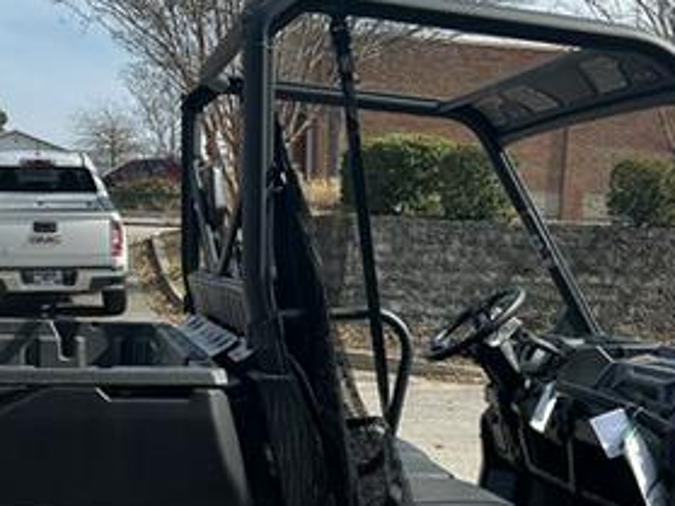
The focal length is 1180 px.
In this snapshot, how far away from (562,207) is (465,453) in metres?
7.28

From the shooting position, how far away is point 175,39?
48.1ft

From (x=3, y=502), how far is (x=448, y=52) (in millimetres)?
9367

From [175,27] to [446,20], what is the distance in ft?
40.3

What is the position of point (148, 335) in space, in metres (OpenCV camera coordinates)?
(-0.63, 0.28, 3.97)

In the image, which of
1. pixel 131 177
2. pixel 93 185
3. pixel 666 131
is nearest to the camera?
pixel 666 131

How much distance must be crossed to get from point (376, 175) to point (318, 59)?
2722 mm

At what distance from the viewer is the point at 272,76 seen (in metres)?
2.64

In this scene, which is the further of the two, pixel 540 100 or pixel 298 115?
pixel 298 115

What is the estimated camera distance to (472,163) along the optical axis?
14.6 metres

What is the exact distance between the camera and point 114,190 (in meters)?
38.7

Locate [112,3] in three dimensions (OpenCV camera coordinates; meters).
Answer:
(-2.77, -3.06, 14.82)

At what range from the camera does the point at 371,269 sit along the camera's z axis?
3.02 metres

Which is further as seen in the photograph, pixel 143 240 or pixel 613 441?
pixel 143 240

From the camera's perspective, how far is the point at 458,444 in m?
8.33

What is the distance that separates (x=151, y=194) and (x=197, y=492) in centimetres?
3587

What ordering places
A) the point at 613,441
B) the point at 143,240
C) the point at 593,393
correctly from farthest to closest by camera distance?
the point at 143,240 > the point at 593,393 > the point at 613,441

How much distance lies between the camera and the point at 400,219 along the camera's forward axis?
1450 cm

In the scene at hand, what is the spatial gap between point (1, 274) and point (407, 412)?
18.1ft

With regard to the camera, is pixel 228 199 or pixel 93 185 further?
pixel 93 185

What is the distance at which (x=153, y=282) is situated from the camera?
16.5 meters

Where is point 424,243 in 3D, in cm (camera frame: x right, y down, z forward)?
(107, -11, 1439)

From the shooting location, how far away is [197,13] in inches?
567
